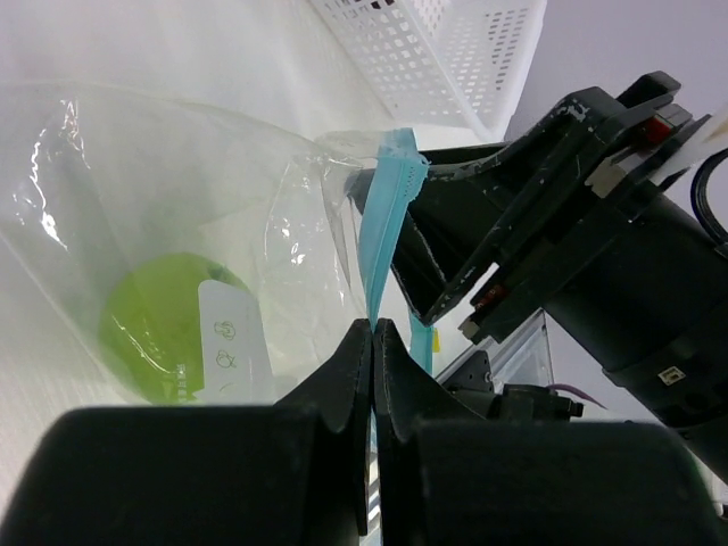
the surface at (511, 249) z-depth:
15.0 centimeters
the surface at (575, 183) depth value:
12.5 centimeters
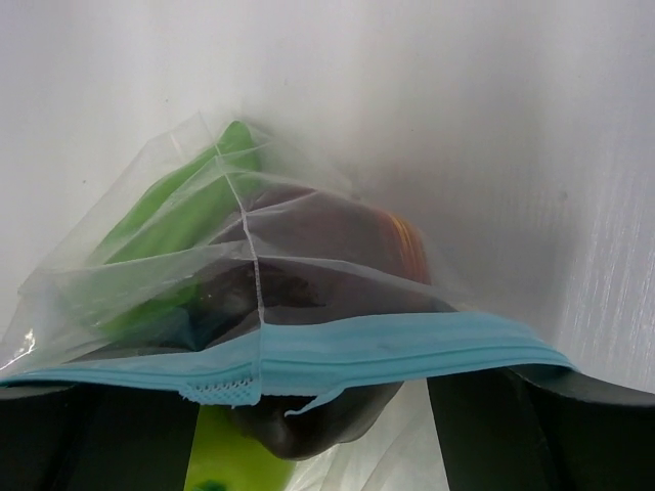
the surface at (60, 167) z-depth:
30.1 centimeters
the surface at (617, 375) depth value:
12.7 centimeters
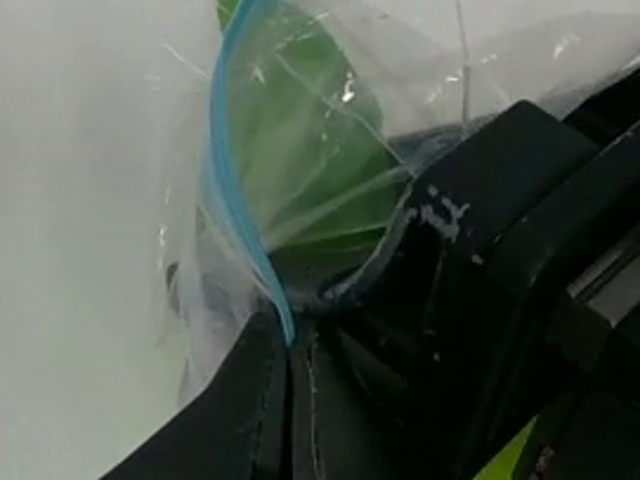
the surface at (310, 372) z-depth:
11.5 centimeters
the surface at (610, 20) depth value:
41.0 centimeters
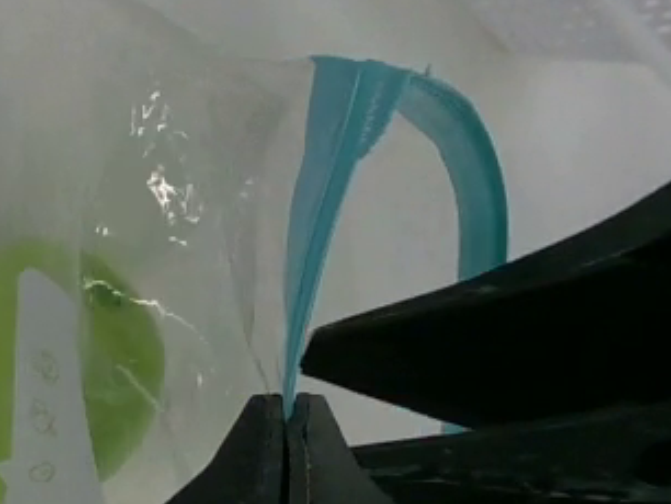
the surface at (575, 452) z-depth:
13.7 centimeters
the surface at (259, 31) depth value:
38.6 centimeters
